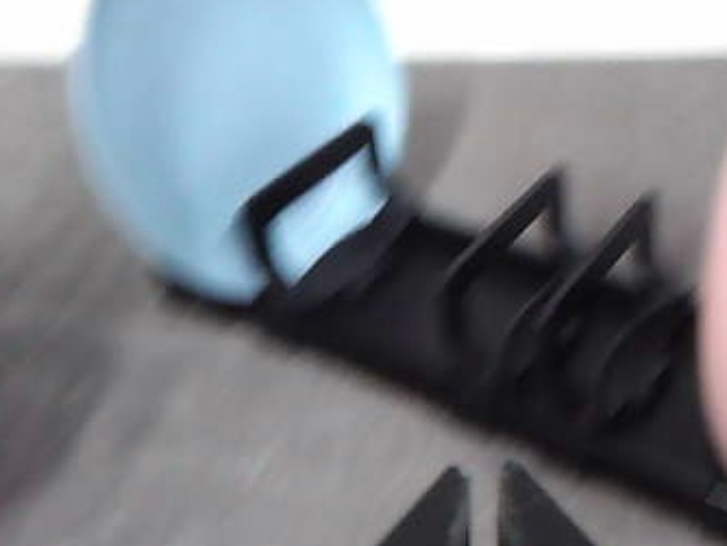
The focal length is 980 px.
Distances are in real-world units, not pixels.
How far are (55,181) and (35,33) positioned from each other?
0.211m

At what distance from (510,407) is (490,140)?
276 mm

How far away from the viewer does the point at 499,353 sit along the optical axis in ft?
1.481

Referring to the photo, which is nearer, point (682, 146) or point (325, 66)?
point (325, 66)

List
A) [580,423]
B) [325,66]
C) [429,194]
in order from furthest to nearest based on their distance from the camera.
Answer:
[429,194] > [325,66] > [580,423]

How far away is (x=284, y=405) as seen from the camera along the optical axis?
48.1 centimetres

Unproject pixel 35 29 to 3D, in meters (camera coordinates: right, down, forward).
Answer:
(-0.260, -0.196, 0.828)

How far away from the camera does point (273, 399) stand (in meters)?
0.486

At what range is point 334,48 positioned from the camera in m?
0.564

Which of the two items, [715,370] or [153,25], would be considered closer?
[715,370]

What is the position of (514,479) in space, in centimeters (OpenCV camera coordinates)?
(1.6, 2.2, 10.2)

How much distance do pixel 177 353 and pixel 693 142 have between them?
1.158ft

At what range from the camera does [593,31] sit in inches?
29.06

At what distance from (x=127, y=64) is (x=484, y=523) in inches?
10.54

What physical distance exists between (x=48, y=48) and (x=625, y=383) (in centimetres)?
59.1

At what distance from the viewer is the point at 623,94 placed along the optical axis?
0.689 m

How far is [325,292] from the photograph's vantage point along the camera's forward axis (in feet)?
1.700

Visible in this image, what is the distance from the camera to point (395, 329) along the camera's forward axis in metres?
0.506

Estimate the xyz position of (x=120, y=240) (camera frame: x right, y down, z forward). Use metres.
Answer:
(-0.144, -0.020, 0.613)

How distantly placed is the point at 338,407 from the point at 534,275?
0.419ft

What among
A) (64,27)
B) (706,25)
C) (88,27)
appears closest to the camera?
(88,27)

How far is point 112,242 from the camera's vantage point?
2.006 feet

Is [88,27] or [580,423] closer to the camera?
[580,423]
